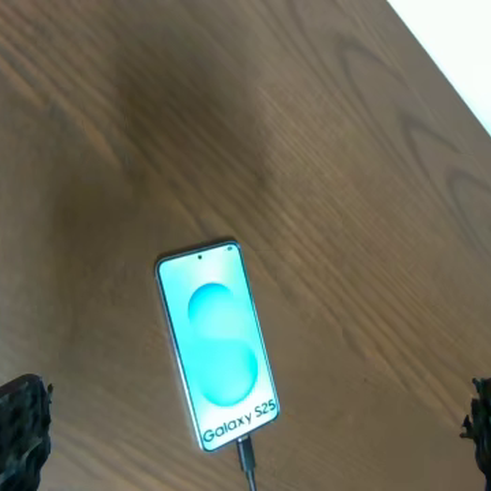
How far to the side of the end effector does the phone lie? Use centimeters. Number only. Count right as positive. -2.7
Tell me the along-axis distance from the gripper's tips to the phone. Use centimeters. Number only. 19.0
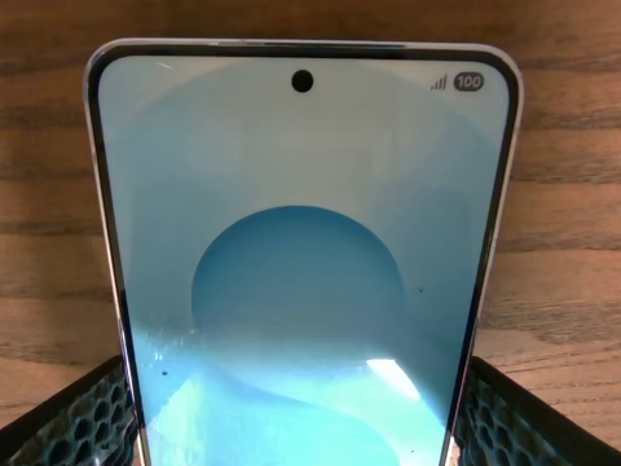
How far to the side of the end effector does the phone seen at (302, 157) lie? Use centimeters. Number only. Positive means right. 0.3
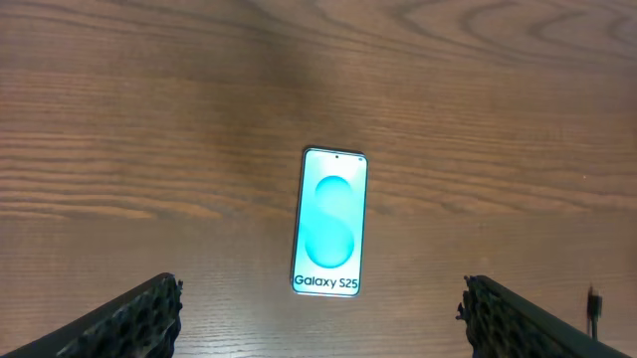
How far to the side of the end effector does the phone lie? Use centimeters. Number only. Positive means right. 1.0
